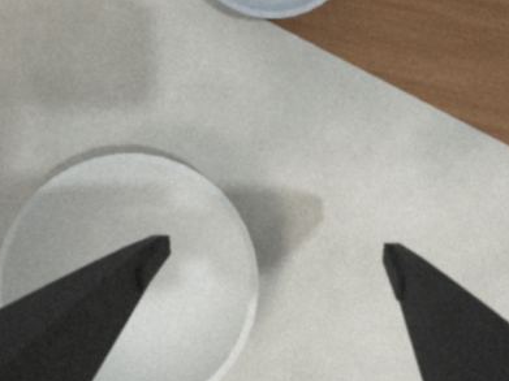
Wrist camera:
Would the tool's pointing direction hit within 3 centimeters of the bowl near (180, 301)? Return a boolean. False
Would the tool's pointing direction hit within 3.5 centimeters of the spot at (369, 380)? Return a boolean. False
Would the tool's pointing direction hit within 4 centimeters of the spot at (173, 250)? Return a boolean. False
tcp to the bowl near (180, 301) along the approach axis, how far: The forward distance from the fingertips along the approach axis to the bowl near (180, 301) is 3.2 centimeters.
